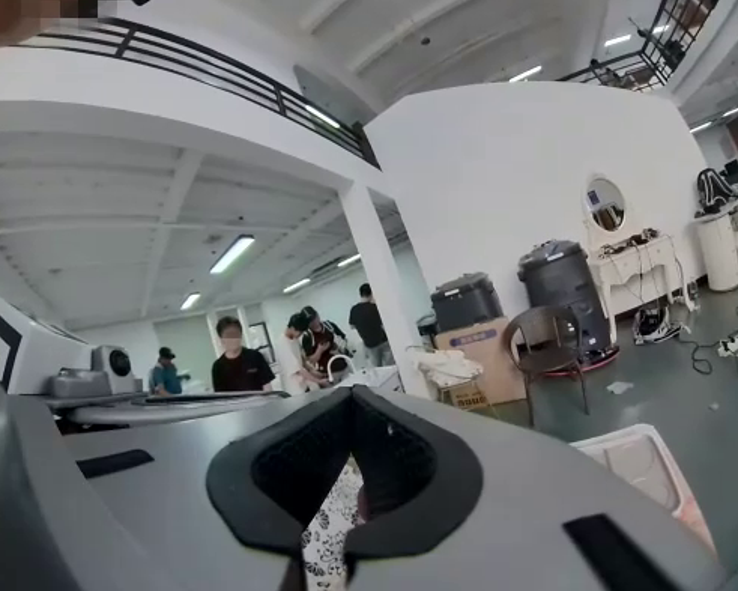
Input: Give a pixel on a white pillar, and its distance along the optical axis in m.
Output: (376, 269), 1.99 metres
